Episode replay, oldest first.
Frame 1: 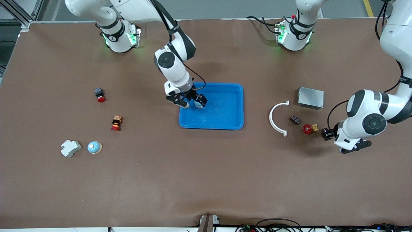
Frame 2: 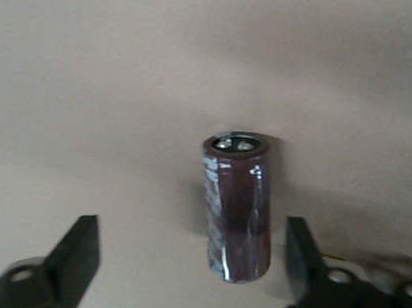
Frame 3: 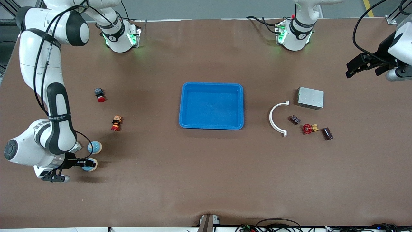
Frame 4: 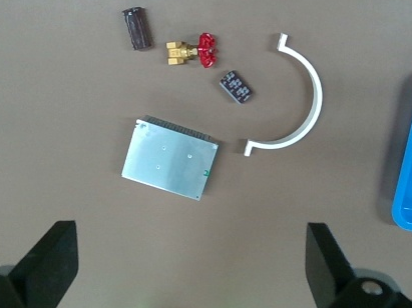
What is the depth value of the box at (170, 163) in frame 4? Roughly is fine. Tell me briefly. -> Roughly 60 cm.
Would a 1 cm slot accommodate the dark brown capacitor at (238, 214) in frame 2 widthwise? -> no
